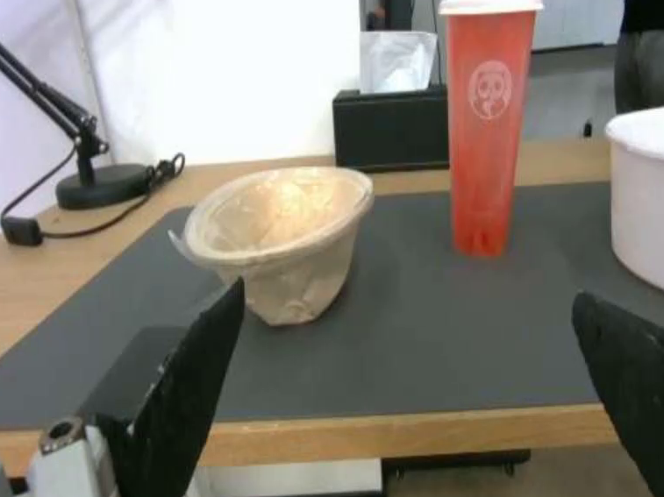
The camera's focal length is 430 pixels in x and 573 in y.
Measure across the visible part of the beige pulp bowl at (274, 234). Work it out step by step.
Physical span ≈ 13.2 cm
Edge pixels: (195, 207), (350, 260)
Span in the image = √((350 - 195)² + (260 - 207)²) = 164 px
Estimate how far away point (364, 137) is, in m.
0.688
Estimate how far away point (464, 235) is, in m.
0.424
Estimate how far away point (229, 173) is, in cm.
77.4
